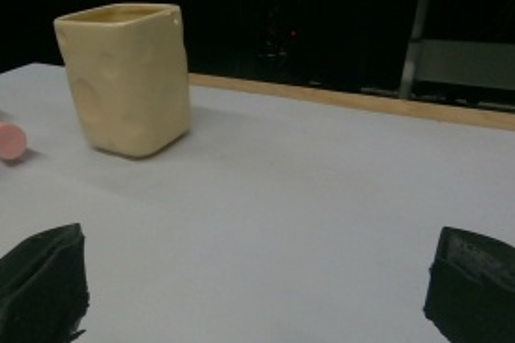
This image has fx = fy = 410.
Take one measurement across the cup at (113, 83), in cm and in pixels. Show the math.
Real size: about 9.7 cm
Edge pixels: (72, 92), (186, 69)
Size in pixels = sqrt((186 - 72)^2 + (92 - 69)^2) = 116 px
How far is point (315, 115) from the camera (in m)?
0.409
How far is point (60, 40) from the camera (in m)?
0.319
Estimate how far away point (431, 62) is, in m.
1.502
